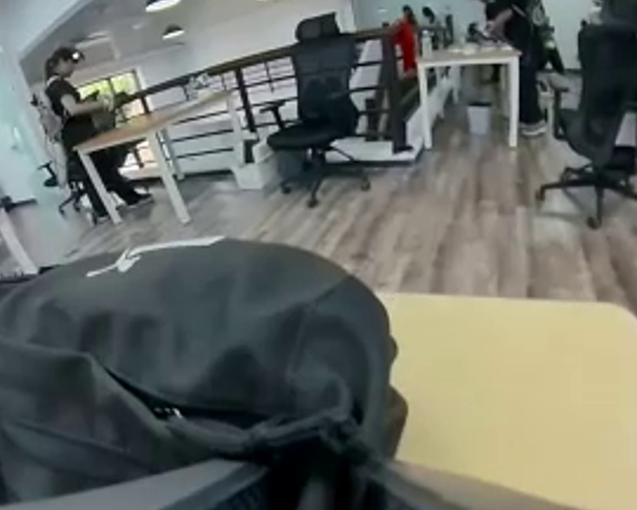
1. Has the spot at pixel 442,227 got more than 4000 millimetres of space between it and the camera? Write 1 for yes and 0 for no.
0
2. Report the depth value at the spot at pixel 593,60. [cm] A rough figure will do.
Roughly 114 centimetres
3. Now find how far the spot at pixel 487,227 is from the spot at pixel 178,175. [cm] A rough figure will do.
Roughly 310 centimetres
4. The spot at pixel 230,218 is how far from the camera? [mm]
Roughly 2468 millimetres
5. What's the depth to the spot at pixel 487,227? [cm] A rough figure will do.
Roughly 174 centimetres
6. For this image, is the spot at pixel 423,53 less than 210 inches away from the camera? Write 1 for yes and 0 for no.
1
